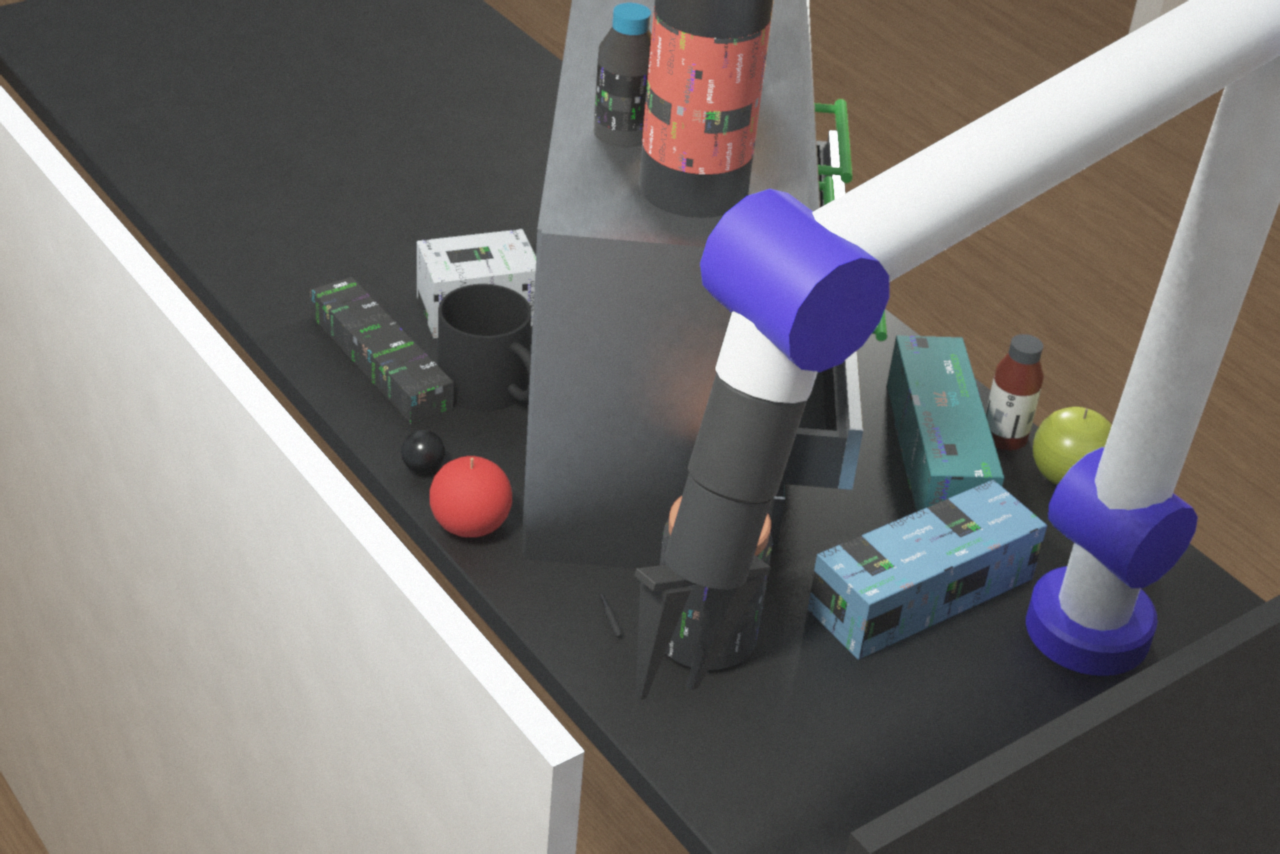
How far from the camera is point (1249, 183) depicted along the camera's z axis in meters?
1.376

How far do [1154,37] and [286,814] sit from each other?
0.835 meters

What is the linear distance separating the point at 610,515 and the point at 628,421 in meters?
0.104

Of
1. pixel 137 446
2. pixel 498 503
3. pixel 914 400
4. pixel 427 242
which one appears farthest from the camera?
pixel 427 242

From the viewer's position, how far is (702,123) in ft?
4.828

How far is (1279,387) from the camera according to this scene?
128.49 inches

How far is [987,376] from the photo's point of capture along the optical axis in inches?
127.02

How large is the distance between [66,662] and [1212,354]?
113.1 cm

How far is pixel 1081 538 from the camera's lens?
62.53 inches

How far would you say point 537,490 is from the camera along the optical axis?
5.418ft

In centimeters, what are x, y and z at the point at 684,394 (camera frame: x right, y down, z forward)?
(3.6, -2.6, 158.1)

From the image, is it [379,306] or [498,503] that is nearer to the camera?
[498,503]

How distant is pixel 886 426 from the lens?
6.189 ft

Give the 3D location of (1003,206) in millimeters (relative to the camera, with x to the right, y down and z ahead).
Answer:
(230, -139, 1233)

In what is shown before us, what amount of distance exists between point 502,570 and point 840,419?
319mm

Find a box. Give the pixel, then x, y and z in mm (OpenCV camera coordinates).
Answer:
(925, 568), at (239, 118, 1634)

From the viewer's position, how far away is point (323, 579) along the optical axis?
1.234m

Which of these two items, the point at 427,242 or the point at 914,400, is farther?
the point at 427,242
